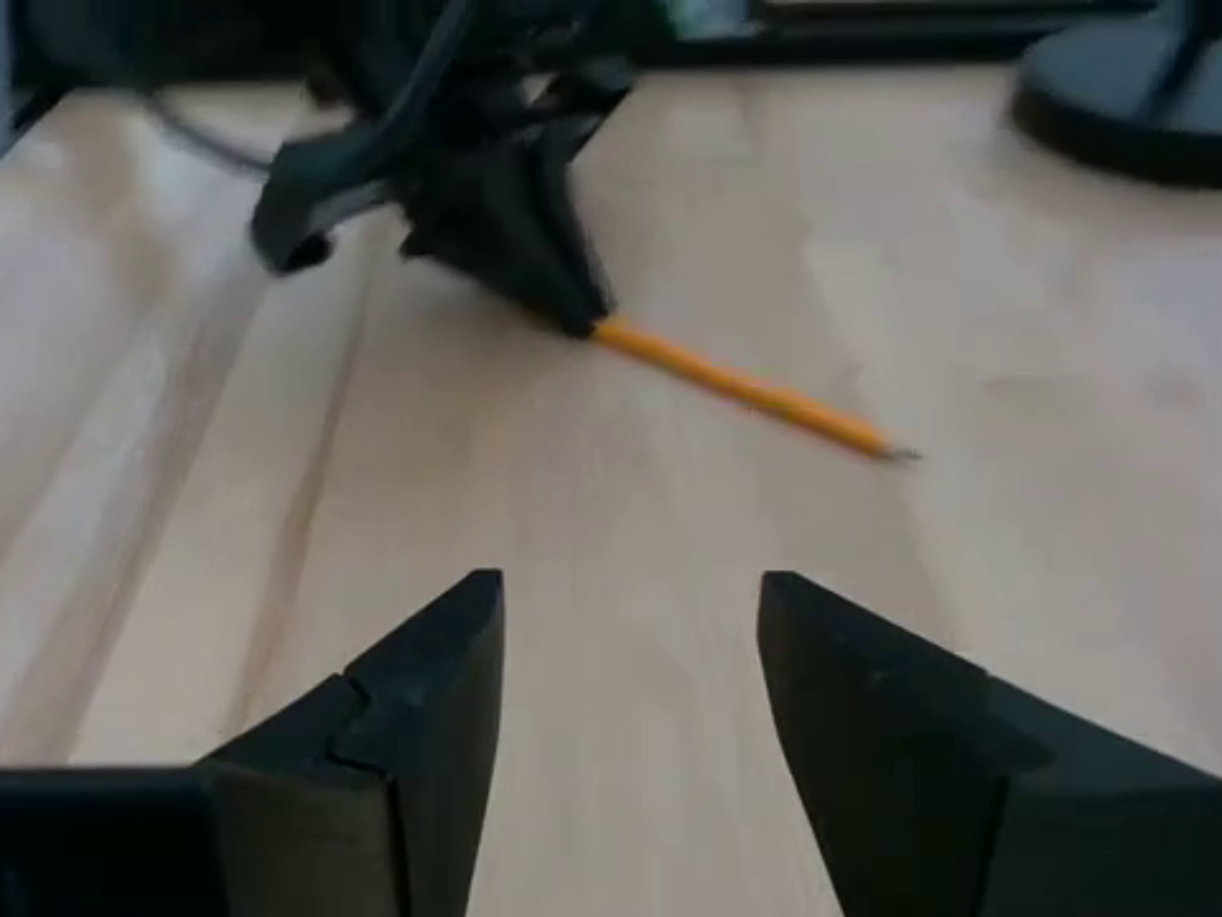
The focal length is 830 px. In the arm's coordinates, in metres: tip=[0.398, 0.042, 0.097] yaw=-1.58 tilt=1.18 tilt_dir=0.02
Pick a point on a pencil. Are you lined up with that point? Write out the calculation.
Pencil: pixel (617, 334)
Spot straight below the gripper: (624, 897)
Gap right in the picture ~ 0.008 m
Gap up in the picture ~ 0.200 m
Picture right, in the arm's axes = (cos(yaw), sin(yaw)) = (cos(-1.58), sin(-1.58)) = (-0.009, -1.000)
Picture up, in the arm's axes = (-sin(yaw), cos(yaw)) = (1.000, -0.009)
Move = gap right * picture right + gap up * picture up = 0.008 * (-0.009, -1.000) + 0.200 * (1.000, -0.009) = (0.200, -0.010) m
Target = tip + move = (0.398, 0.042) + (0.200, -0.010) = (0.598, 0.032) m
Length of the move = sqrt(0.200**2 + (-0.010)**2) = 0.200 m
Lined up (within 0.02 m)? 0.200 >= 0.02, so no
